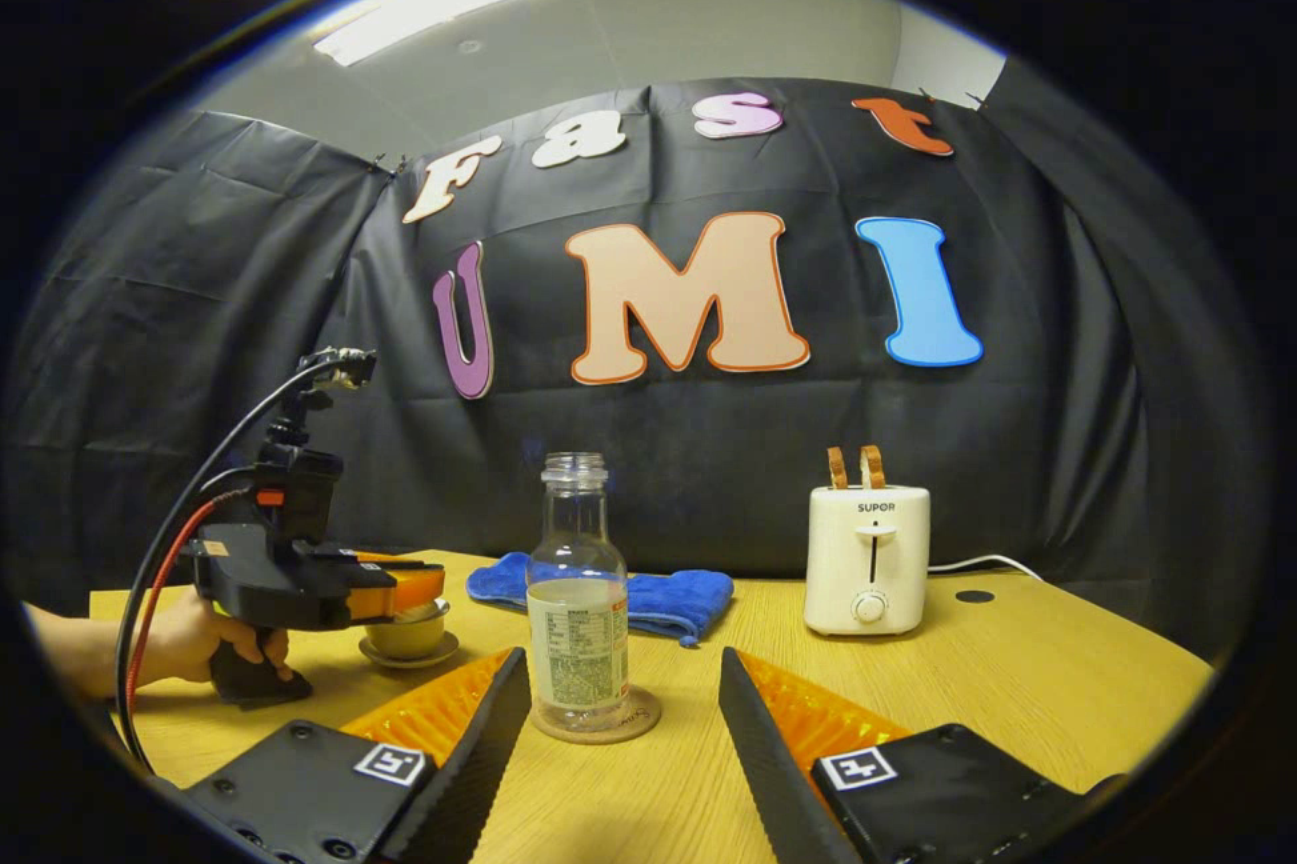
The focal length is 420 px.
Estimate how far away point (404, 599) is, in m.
0.311
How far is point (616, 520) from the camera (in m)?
0.755
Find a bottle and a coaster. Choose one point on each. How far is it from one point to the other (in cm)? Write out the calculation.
Bottle: at (575, 576), depth ≈ 26.3 cm
Coaster: at (645, 706), depth ≈ 30.3 cm
Gap across the image ≈ 15.0 cm
Depth gap = 30.3 - 26.3 = 4.0 cm
Total distance = √(gap across the image² + depth gap²) = √(15.0² + 4.0²) = 15.5 cm
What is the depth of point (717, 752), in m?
0.231
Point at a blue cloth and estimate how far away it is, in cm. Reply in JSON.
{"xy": [675, 603], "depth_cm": 48.6}
